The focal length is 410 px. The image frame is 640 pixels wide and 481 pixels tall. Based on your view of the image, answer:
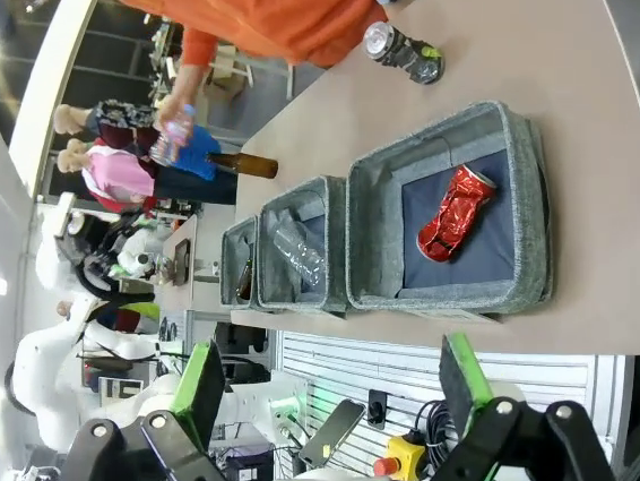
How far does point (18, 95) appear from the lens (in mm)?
4280

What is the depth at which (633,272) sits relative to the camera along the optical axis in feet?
1.035

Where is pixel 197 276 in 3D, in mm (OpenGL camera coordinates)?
(-757, -223, -2444)

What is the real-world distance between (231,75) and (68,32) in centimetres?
336.0

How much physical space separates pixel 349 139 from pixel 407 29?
9.54 inches

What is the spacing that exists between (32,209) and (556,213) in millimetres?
6365

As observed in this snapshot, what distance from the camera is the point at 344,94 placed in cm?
82.3

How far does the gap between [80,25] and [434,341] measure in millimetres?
6590

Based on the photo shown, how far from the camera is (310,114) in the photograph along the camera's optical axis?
3.130ft

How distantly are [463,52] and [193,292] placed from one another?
7.167 ft

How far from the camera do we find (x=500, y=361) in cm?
58.4

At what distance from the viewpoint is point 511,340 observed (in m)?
0.436

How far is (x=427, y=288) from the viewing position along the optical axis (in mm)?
548

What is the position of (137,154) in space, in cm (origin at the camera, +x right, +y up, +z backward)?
(-114.2, 53.7, -235.1)

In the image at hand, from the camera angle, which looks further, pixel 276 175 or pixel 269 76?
pixel 269 76

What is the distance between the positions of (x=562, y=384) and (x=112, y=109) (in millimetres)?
2354

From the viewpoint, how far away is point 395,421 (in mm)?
775

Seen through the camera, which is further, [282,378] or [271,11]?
[282,378]

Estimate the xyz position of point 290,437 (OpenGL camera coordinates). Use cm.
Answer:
(-8.2, -53.6, -102.7)

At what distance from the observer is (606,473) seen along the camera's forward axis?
6.2 cm

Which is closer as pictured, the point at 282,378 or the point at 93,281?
the point at 93,281

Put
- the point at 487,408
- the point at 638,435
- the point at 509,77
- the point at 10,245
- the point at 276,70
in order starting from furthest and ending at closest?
the point at 10,245 > the point at 276,70 > the point at 638,435 > the point at 509,77 > the point at 487,408

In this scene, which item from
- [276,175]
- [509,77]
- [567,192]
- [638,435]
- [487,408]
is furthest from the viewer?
[276,175]
